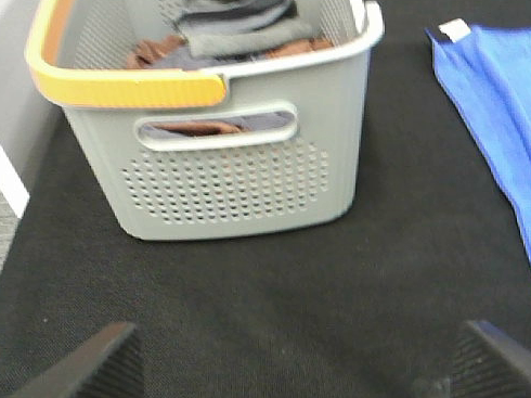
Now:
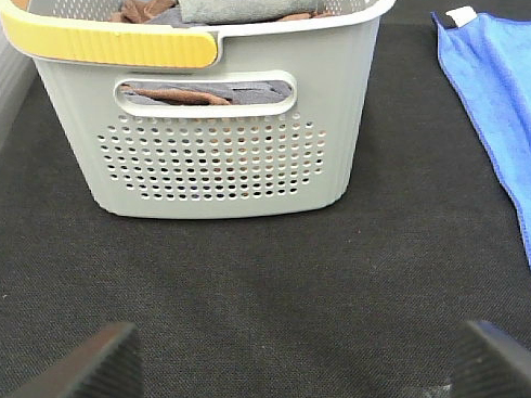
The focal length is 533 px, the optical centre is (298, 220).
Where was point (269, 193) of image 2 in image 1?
[279, 209]
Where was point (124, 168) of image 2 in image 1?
[146, 197]
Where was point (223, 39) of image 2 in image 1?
[230, 80]
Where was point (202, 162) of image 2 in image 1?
[216, 186]
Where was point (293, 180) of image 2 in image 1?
[300, 196]
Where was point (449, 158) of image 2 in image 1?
[448, 166]
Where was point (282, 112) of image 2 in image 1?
[286, 138]
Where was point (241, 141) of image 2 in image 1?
[250, 165]
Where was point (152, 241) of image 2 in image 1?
[176, 261]
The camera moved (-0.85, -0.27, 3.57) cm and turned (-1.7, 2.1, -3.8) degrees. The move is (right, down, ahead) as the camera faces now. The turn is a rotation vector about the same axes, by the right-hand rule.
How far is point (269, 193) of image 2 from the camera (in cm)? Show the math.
In image 1: (279, 209)
Lens distortion: small
Corrected for the turn = (279, 209) rotated by (1.7, -2.1, 3.8) degrees = (261, 191)
Parallax in x = 261 - 269 = -8 px, too small to triangulate
Estimated depth ≈ 45.2 cm
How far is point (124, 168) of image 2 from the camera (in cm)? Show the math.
In image 1: (146, 197)
Lens distortion: small
Corrected for the turn = (146, 197) rotated by (1.7, -2.1, 3.8) degrees = (127, 170)
Parallax in x = 127 - 124 = 3 px, too small to triangulate
Estimated depth ≈ 42.2 cm
